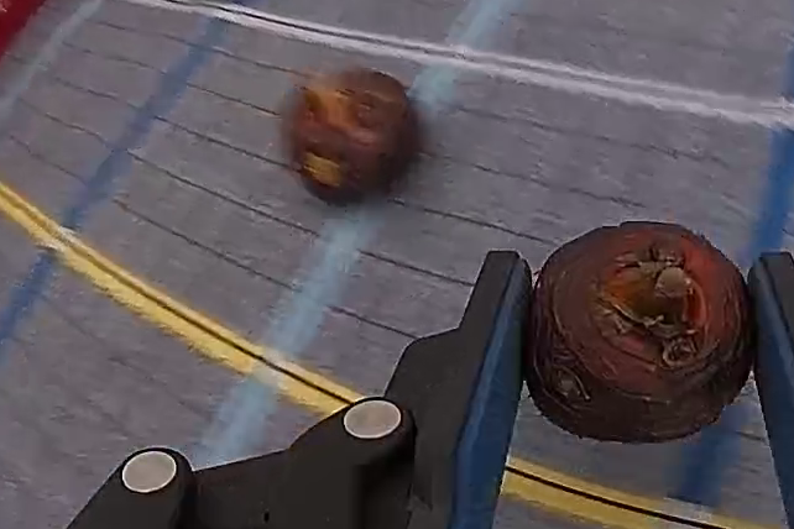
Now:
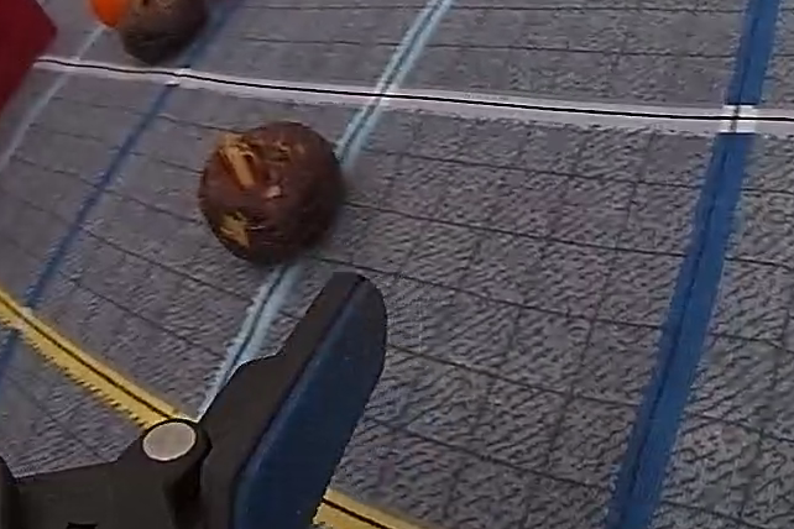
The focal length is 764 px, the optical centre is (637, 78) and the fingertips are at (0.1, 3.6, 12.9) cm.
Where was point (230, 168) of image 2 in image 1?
[320, 108]
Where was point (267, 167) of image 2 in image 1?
[357, 111]
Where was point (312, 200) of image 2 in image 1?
[398, 147]
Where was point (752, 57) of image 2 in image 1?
out of view
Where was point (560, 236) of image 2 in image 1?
[637, 201]
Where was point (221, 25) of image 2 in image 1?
out of view
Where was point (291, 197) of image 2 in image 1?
[384, 142]
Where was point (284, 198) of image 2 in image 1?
[378, 143]
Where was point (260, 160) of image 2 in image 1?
[351, 103]
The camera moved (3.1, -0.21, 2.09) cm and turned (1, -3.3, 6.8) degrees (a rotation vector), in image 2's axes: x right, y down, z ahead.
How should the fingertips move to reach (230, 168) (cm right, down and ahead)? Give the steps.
Match in image 1: (320, 108)
Lens distortion: too large to triangulate
Estimated depth ≈ 17.0 cm
Right of the camera ≈ -10.1 cm
Down from the camera ≈ 2.2 cm
Offset = (right, down, depth) - fingertips = (-10.1, 2.2, 17.0) - (0.1, 3.6, 12.9) = (-10.2, -1.4, 4.1) cm
Is that point where the fingertips would close? no
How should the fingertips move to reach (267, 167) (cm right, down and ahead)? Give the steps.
Match in image 1: (357, 111)
Lens distortion: too large to triangulate
Estimated depth ≈ 17.2 cm
Right of the camera ≈ -9.1 cm
Down from the camera ≈ 2.2 cm
Offset = (right, down, depth) - fingertips = (-9.1, 2.2, 17.2) - (0.1, 3.6, 12.9) = (-9.2, -1.4, 4.3) cm
Is that point where the fingertips would close? no
